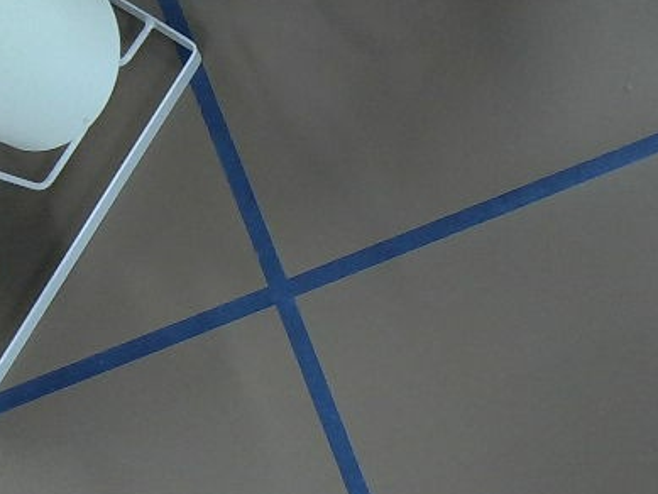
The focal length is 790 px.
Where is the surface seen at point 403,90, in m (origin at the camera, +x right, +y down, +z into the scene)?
(0.039, -0.081, 0.409)

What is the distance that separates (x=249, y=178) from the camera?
1.327 feet

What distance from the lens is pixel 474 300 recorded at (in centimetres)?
39.6

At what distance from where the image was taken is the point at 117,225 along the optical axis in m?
0.403

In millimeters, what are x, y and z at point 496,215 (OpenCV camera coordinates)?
(86, -16, 401)

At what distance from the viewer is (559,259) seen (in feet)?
1.303

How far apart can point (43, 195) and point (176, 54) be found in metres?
0.098

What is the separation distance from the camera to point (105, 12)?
0.312m

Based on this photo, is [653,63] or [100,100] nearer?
[100,100]

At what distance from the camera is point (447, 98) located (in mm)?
408

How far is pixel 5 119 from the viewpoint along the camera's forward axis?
297 mm

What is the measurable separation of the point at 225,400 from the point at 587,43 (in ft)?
0.859

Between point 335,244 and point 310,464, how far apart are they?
0.363 feet

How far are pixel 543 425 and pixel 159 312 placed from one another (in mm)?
201

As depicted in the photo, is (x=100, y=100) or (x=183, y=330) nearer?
(x=100, y=100)

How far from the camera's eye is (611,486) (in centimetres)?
38.3

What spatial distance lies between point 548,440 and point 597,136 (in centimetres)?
15.8

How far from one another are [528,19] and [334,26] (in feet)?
0.333

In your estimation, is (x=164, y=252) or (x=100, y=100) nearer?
(x=100, y=100)

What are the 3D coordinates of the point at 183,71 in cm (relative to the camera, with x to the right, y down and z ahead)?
(-7.3, -8.7, 40.2)

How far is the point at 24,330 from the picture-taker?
39.0 centimetres
